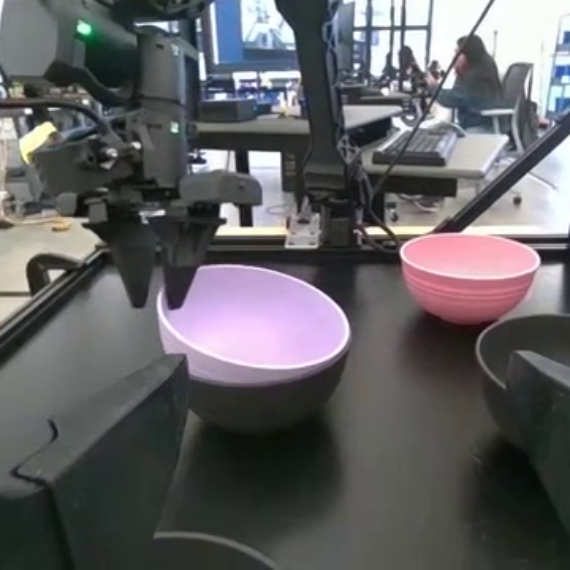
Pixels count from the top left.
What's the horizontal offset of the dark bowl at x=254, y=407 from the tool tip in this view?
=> Probably 4.5 cm left.
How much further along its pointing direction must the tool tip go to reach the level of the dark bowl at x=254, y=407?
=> It's 20.0 cm.
